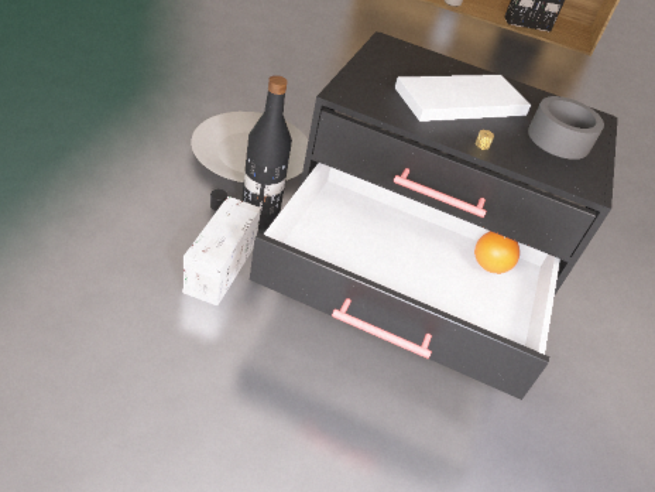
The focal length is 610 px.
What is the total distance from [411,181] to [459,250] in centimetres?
20.4

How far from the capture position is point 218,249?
979 mm

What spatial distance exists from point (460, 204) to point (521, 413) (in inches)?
14.09

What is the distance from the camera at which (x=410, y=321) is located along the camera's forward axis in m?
0.834

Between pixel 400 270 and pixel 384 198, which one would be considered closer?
pixel 400 270

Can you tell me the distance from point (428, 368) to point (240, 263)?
1.200ft

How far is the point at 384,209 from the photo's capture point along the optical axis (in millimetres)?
1080

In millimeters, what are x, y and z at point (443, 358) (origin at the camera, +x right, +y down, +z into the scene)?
(163, 157, 853)

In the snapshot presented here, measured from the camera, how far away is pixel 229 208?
1051 mm

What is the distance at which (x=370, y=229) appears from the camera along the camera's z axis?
3.400 feet

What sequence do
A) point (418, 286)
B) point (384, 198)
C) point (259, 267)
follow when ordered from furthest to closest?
point (384, 198) > point (418, 286) > point (259, 267)

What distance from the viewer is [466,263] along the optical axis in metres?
1.018

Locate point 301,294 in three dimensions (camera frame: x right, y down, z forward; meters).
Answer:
(-0.038, 0.071, 0.888)

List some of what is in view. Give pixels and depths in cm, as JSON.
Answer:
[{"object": "box", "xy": [460, 96], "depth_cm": 95.2}, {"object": "bottle", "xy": [268, 156], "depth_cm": 103.7}]

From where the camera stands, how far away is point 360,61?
1.020 meters

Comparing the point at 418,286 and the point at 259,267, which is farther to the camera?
the point at 418,286

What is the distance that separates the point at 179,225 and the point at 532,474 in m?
0.724

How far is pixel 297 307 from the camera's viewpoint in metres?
1.043
